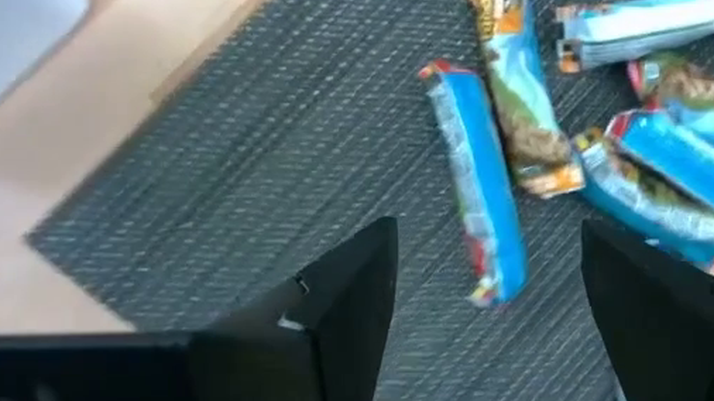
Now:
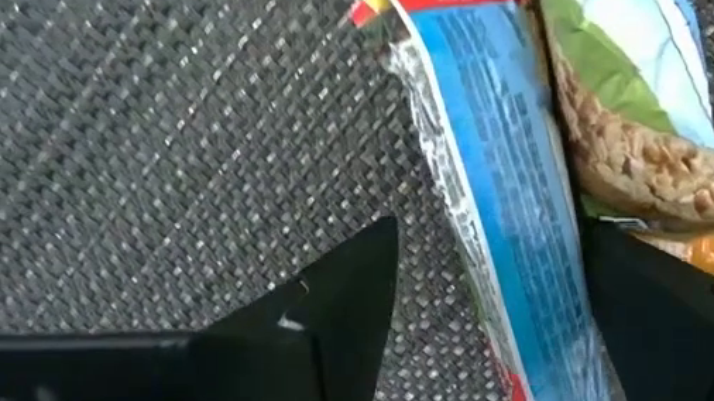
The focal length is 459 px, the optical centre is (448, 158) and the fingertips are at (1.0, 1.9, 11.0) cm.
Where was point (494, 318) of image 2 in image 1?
[474, 210]
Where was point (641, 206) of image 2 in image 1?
[535, 158]
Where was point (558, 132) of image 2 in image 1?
[498, 132]
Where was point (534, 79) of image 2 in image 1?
[486, 103]
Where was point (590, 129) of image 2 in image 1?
[512, 129]
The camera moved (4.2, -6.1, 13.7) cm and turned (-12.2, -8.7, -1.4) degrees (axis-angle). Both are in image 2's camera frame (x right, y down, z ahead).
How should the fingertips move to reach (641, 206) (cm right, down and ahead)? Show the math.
In image 1: (535, 158)
Lens distortion: small
With the camera's turn undone = (535, 158) rotated by (12.2, 8.7, 1.4) degrees = (614, 60)
Disparity in y = 60 - 206 = -146 px
Pixels from centre = 60 - 158 = -98 px
Depth = (focal length · move down - pixels from centre · move ahead) / disparity = (459 · (-6.1) - (-98) · 13.7) / (-146) = (-2799.9 - (-1342.6)) / (-146) = -1457.3 / (-146) = 10.0 cm
Right of the camera = (x - centre x) · depth / focal length = (641 - 448) · 10.0 / 459 = 4.2 cm
Down from the camera = (y - centre y) · depth / focal length = (206 - 158) · 10.0 / 459 = 1.0 cm
Offset = (right, down, depth) - fingertips = (4.2, 1.0, 10.0) - (1.0, 1.9, 11.0) = (3.2, -0.9, -1.0) cm
Between the fingers? maybe
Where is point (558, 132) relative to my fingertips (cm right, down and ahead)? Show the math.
In image 1: (498, 132)
Lens distortion: small
With the camera's turn undone = (498, 132) rotated by (12.2, 8.7, 1.4) degrees = (576, 31)
Disparity in y = 31 - 132 = -101 px
Pixels from centre = 31 - 158 = -127 px
Depth = (focal length · move down - pixels from centre · move ahead) / disparity = (459 · (-6.1) - (-127) · 13.7) / (-101) = (-2799.9 - (-1739.9)) / (-101) = -1060 / (-101) = 10.5 cm
Right of the camera = (x - centre x) · depth / focal length = (558 - 448) · 10.5 / 459 = 2.5 cm
Down from the camera = (y - centre y) · depth / focal length = (132 - 158) · 10.5 / 459 = -0.6 cm
Offset = (right, down, depth) - fingertips = (2.5, -0.6, 10.5) - (1.0, 1.9, 11.0) = (1.5, -2.5, -0.5) cm
Between the fingers? no
